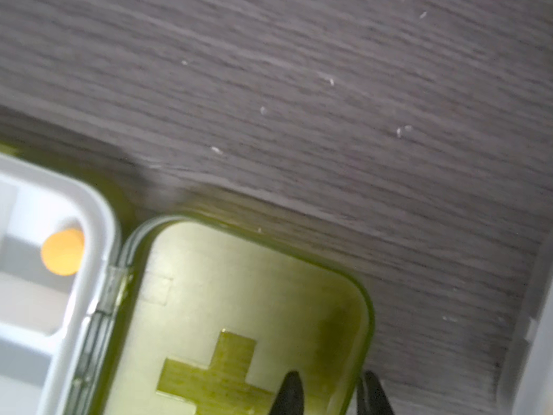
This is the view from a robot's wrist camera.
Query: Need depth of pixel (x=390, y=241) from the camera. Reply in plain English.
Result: The distance between the lens and pixel (x=390, y=241) is 10.3 centimetres.
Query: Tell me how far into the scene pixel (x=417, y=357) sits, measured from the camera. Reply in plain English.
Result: The image puts pixel (x=417, y=357) at a depth of 10.8 centimetres.
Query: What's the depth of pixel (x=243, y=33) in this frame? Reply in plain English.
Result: Measured from the camera, pixel (x=243, y=33) is 10.0 centimetres away.
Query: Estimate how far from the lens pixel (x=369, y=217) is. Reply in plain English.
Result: Looking through the camera, pixel (x=369, y=217) is about 10.3 centimetres away.
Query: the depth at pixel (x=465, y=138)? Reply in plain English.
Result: In this image, the depth of pixel (x=465, y=138) is roughly 9.5 centimetres.
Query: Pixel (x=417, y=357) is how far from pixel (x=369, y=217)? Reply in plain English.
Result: A straight line from pixel (x=369, y=217) to pixel (x=417, y=357) would be 4.4 centimetres long.
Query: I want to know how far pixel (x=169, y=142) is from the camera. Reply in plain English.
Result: In camera coordinates, pixel (x=169, y=142) has a depth of 10.8 centimetres.
